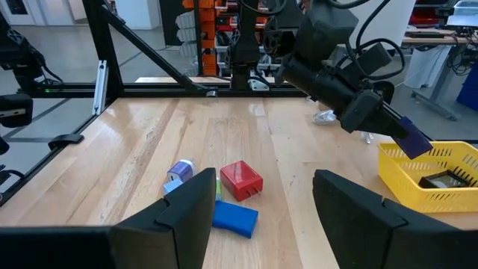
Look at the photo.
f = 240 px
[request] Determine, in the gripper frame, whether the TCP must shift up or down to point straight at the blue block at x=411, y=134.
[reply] down
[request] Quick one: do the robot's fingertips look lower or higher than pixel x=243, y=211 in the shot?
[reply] higher
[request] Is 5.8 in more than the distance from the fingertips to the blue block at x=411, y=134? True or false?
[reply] false
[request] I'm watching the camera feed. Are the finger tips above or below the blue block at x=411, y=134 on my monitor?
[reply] below
